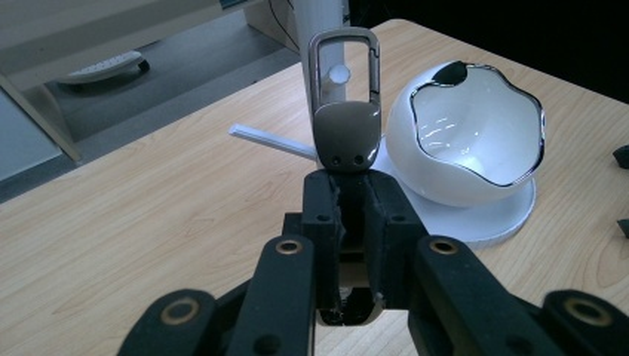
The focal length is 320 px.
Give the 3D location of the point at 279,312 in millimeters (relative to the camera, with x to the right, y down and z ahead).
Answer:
(-6, 23, 55)

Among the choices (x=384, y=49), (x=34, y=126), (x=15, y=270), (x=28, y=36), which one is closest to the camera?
(x=15, y=270)

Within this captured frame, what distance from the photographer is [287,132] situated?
411 millimetres

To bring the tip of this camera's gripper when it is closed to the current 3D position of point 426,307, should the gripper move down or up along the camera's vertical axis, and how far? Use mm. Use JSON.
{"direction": "down", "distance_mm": 21}

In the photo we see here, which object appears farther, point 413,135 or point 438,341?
point 413,135

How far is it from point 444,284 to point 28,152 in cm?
154.9

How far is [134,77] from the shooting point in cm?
163.2

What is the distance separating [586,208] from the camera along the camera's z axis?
309 mm

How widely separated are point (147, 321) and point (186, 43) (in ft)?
6.781

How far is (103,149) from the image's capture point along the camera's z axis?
50.92 inches

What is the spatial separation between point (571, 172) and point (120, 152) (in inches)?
20.78

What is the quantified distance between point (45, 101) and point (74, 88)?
1.011ft

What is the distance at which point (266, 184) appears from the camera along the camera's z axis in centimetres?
35.7

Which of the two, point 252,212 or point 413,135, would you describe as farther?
point 252,212

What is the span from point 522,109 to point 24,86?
1.462 meters

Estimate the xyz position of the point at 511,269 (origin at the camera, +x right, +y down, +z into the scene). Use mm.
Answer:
(170, 79, 276)

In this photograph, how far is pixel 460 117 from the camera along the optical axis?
1.080 ft

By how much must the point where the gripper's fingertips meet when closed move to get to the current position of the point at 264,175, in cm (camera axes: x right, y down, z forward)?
(-6.6, -1.0, 25.2)

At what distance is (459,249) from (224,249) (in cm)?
27.1

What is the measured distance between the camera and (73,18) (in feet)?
3.541

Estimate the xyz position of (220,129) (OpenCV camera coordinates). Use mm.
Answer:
(-125, -64, 425)

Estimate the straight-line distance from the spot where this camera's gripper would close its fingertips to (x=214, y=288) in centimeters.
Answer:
21.7

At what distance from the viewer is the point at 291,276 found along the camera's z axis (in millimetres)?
63

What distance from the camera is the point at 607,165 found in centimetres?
34.0

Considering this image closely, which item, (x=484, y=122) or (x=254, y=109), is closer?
(x=484, y=122)

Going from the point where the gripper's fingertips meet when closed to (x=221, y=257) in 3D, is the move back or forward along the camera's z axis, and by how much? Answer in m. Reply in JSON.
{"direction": "forward", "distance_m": 0.190}

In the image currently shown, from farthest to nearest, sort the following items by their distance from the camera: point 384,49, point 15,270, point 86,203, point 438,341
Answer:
point 384,49 > point 86,203 > point 15,270 > point 438,341
